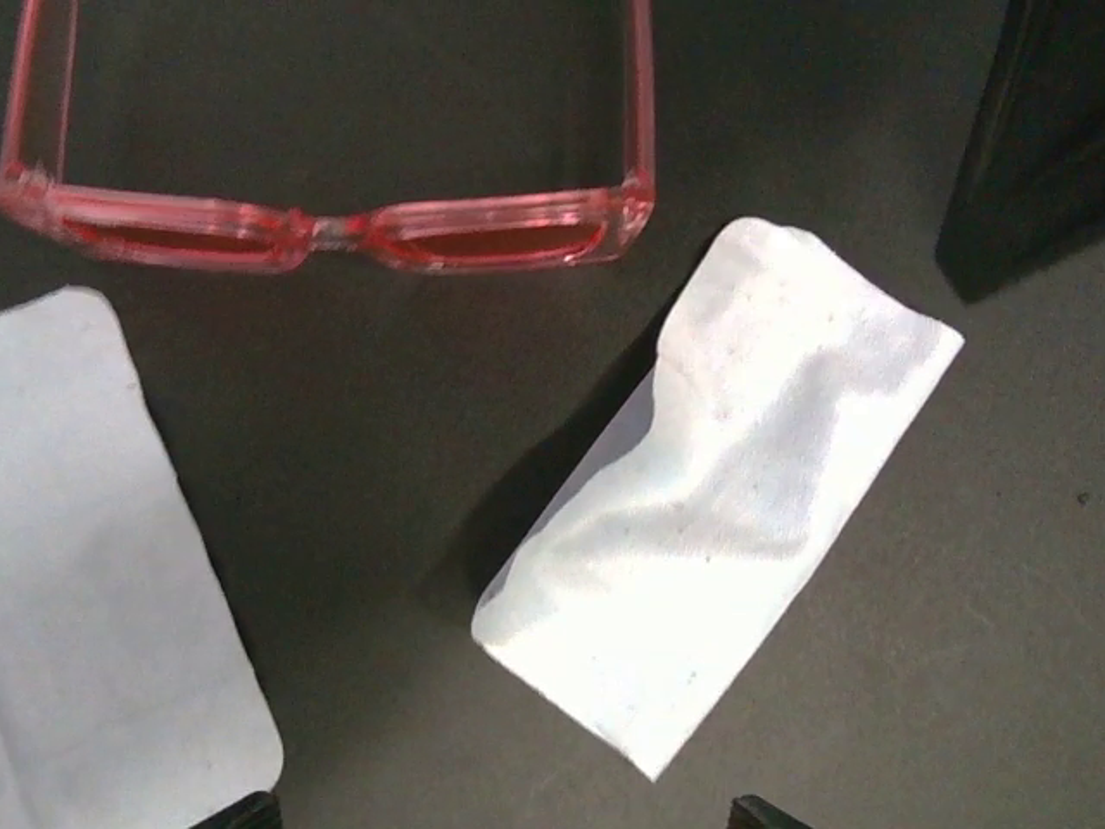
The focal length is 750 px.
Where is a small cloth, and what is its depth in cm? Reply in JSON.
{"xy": [672, 551], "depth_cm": 18.8}
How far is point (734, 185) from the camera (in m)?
0.203
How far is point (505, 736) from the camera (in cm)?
18.5
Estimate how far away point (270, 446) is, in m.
0.192
